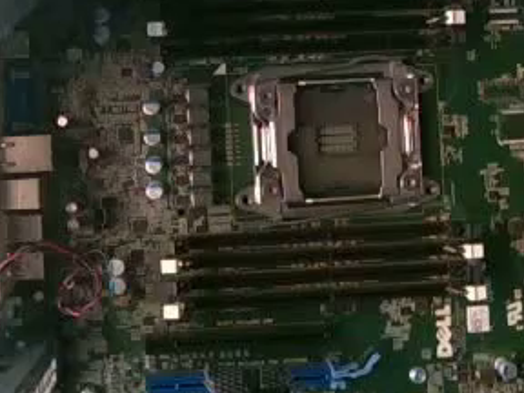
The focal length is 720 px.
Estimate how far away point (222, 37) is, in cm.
36.1
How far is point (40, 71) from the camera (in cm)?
35.9
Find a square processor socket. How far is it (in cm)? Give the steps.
Position in the image: (333, 126)
Opposite edges: (255, 144), (419, 135)
Size in pixels = √((419 − 255)² + (144 − 135)²) = 164 px
Physical size ≈ 8.2 cm
Depth = focal length × physical size ÷ size in pixels = 720 × 8.2 ÷ 164 = 36.0 cm
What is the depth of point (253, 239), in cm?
35.8
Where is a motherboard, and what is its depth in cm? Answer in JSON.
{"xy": [297, 148], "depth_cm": 35.9}
